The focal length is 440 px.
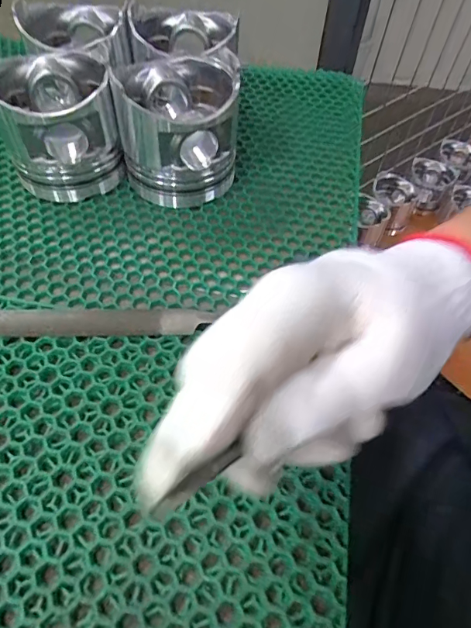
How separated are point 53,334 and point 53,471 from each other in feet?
0.28

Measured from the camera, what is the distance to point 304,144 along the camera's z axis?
1.348 ft

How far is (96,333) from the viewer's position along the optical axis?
27.3cm

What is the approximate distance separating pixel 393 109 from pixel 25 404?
755mm

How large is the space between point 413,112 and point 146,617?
0.85 m

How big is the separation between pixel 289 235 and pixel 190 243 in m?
0.08

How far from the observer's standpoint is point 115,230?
332 mm

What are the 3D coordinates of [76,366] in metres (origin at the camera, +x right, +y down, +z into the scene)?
(-0.095, 0.031, 0.261)

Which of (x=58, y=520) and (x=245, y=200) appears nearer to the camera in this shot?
(x=58, y=520)

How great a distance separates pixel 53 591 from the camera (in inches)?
7.78

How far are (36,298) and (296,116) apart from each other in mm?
306

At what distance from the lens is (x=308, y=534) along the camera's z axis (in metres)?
0.22

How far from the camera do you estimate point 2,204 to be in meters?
0.34

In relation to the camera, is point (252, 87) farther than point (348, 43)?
No

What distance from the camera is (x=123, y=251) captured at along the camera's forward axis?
12.68 inches

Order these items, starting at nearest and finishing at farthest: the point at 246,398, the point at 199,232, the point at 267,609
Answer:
1. the point at 246,398
2. the point at 267,609
3. the point at 199,232

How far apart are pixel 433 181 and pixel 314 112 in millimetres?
644

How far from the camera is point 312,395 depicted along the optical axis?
0.459ft

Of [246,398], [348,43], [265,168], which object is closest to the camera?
[246,398]

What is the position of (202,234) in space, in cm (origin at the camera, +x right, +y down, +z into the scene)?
(-2.5, -6.1, 33.7)

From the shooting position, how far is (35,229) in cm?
32.9

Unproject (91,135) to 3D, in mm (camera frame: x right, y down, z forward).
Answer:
(-103, -128, 313)
